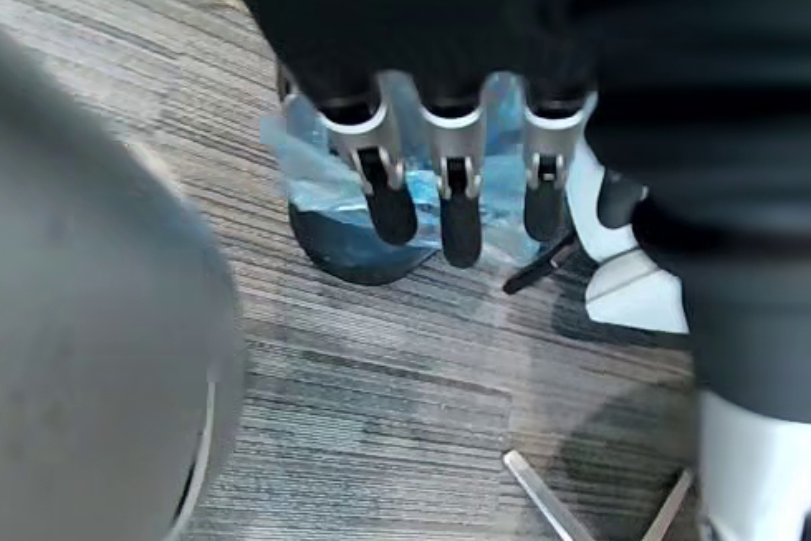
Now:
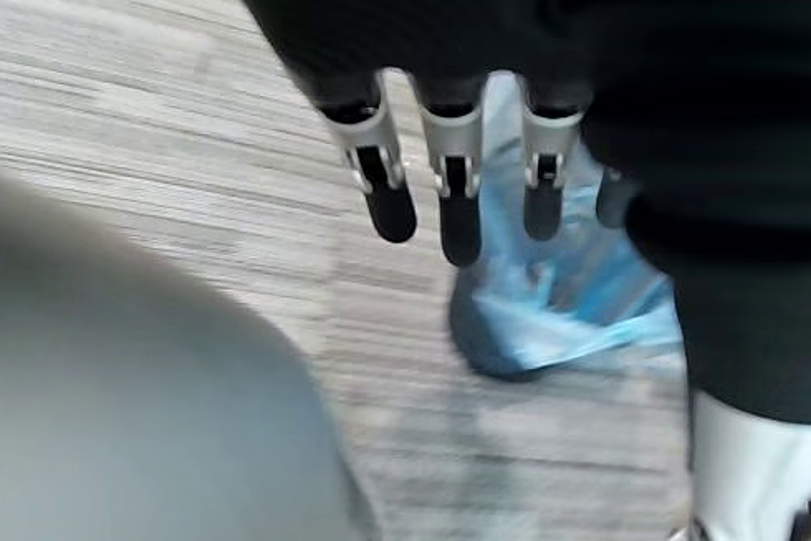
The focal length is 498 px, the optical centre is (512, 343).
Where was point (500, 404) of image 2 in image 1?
[341, 302]
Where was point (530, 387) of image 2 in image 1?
[378, 291]
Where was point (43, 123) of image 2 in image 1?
out of view
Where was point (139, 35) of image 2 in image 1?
out of view
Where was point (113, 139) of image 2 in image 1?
out of view
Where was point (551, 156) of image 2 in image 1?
on the gripper
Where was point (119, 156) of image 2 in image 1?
out of view
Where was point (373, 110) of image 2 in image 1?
on the gripper
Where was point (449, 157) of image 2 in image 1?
on the gripper
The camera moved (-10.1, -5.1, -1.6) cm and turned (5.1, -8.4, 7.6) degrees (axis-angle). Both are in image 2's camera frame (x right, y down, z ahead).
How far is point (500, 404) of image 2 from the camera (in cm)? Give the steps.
Same point in image 1: (341, 302)
Lens distortion: small
Corrected for the turn = (341, 302) rotated by (-5.1, 8.4, -7.6) degrees = (418, 364)
Shift in x = 418 - 500 = -82 px
Pixels from centre = 418 - 512 = -94 px
Depth = (focal length · move right - pixels from centre · move ahead) / shift = (498 · (-10.1) - (-94) · (-1.6)) / (-82) = (-5029.8 - 150.4) / (-82) = -5180.2 / (-82) = 63.2 cm
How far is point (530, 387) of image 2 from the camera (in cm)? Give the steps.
Same point in image 1: (378, 291)
Lens distortion: small
Corrected for the turn = (378, 291) rotated by (-5.1, 8.4, -7.6) degrees = (451, 349)
Shift in x = 451 - 530 = -79 px
Pixels from centre = 451 - 512 = -61 px
Depth = (focal length · move right - pixels from centre · move ahead) / shift = (498 · (-10.1) - (-61) · (-1.6)) / (-79) = (-5029.8 - 97.6) / (-79) = -5127.4 / (-79) = 64.9 cm
